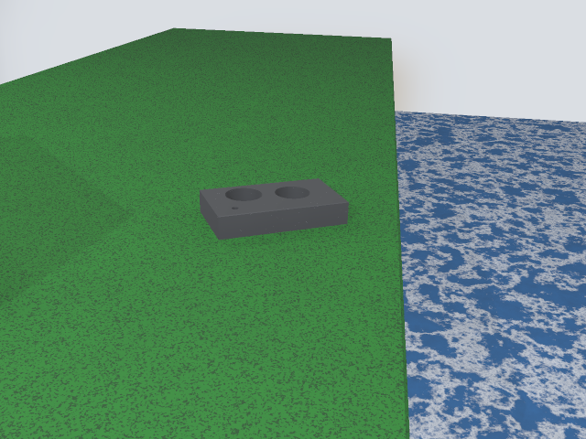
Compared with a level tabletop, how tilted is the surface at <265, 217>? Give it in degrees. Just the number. 90
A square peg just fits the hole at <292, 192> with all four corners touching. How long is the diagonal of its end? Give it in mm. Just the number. 27
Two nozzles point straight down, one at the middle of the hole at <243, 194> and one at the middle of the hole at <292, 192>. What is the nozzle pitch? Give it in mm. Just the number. 38
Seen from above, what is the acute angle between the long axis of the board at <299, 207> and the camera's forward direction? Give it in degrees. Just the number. 68
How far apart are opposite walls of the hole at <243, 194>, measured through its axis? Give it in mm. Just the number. 28
